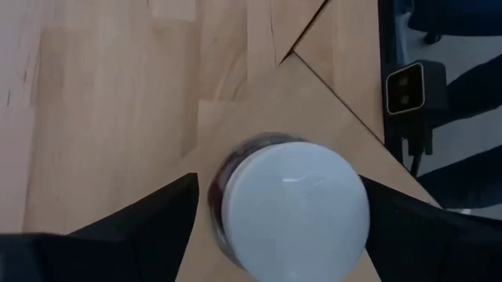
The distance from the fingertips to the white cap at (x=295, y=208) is 2.8cm.
